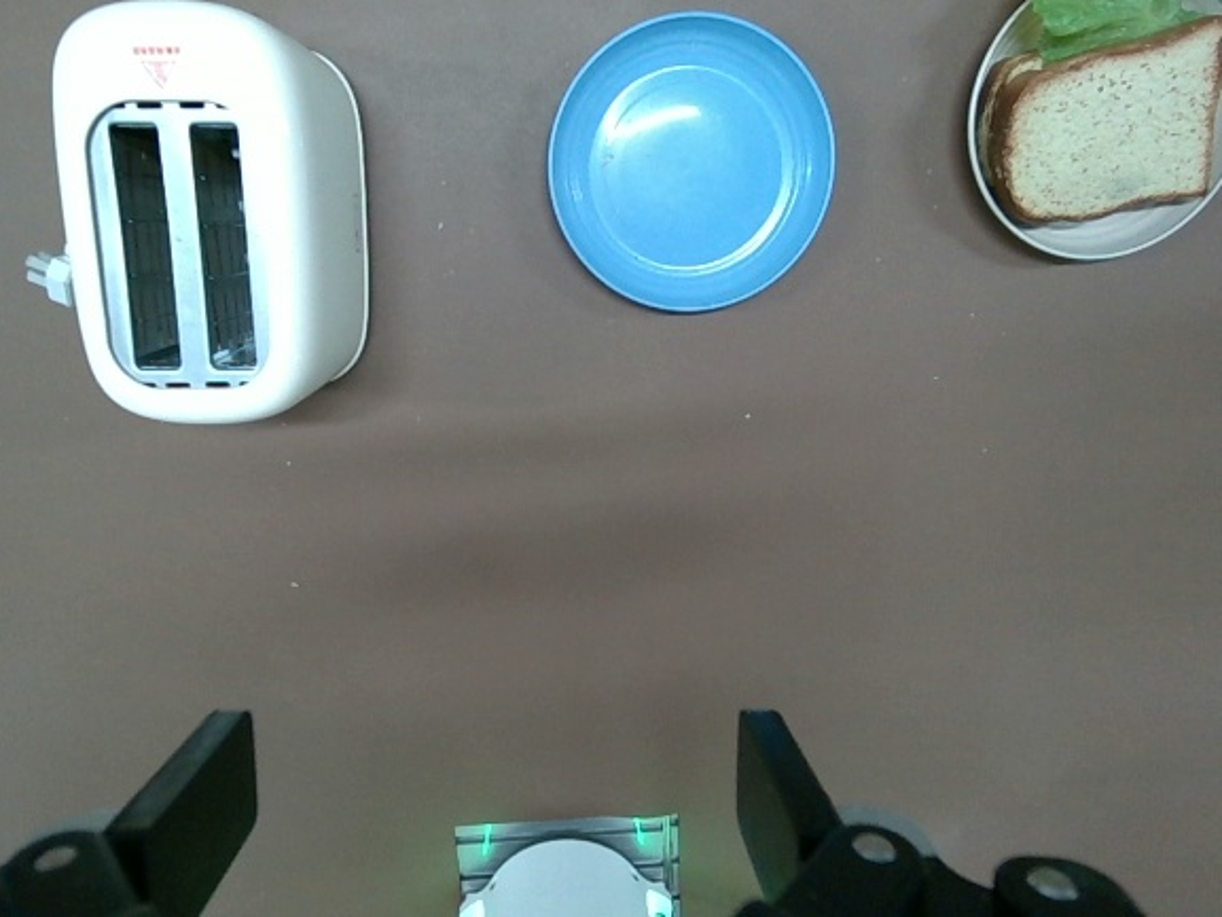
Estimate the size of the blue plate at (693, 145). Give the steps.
True size ≈ 19.9 cm
Edge pixels: (691, 13), (691, 310)
Apparent size = 310 - 13 = 297 px
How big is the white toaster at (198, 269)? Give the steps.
True size ≈ 21.8 cm
Edge pixels: (198, 3), (198, 422)
Apparent size = 422 - 3 = 419 px
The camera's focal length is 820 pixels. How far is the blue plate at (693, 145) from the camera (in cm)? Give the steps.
Depth = focal length * true size / apparent size = 820 * 19.9 / 297 = 54.9 cm
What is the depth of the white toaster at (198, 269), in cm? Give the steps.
Depth = focal length * true size / apparent size = 820 * 21.8 / 419 = 42.7 cm
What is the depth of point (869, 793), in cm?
71.8
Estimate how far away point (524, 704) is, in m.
0.688
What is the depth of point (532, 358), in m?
0.619
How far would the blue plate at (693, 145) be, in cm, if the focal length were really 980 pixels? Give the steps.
Depth = focal length * true size / apparent size = 980 * 19.9 / 297 = 65.7 cm
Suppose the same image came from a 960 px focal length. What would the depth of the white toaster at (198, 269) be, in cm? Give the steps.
Depth = focal length * true size / apparent size = 960 * 21.8 / 419 = 49.9 cm
